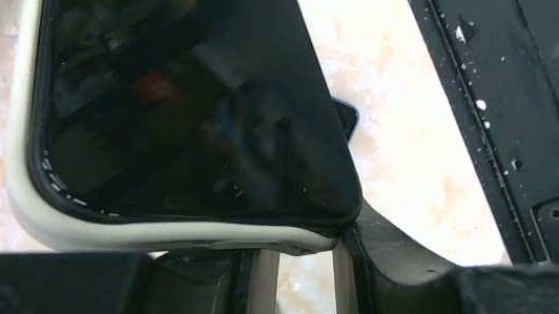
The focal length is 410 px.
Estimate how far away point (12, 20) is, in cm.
41.2
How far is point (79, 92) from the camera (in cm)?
7.5
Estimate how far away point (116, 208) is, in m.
0.070
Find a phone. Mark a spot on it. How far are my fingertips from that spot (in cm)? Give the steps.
Where the fingertips would meet: at (304, 184), depth: about 14.9 cm
Phone: at (173, 123), depth: about 8.3 cm
Ahead = object depth - fingertip depth = 8.3 - 14.9 = -6.6 cm
Right of the fingertips: about -2.7 cm
Down from the fingertips: about -2.1 cm
Total distance = sqrt(ahead^2 + right^2 + down^2) = sqrt((-6.6)^2 + (-2.7)^2 + (-2.1)^2) = 7.4 cm
